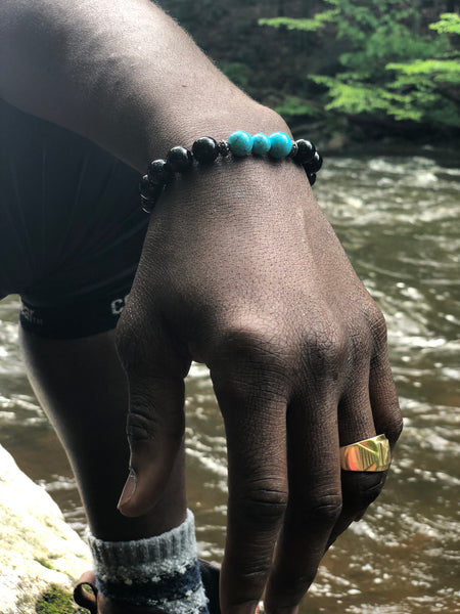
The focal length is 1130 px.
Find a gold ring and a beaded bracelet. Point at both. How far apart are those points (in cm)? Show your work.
Gold ring: pixel (366, 454), depth: about 48.0 cm
Beaded bracelet: pixel (225, 148), depth: about 51.4 cm
Gap in the image plane: about 14.8 cm
Depth gap = 51.4 - 48.0 = 3.4 cm
Distance = sqrt(gap in the image plane^2 + depth gap^2) = sqrt(14.8^2 + 3.4^2) = 15.2 cm
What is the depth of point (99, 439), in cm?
69.3
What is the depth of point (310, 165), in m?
0.558
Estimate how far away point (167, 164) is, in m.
0.513
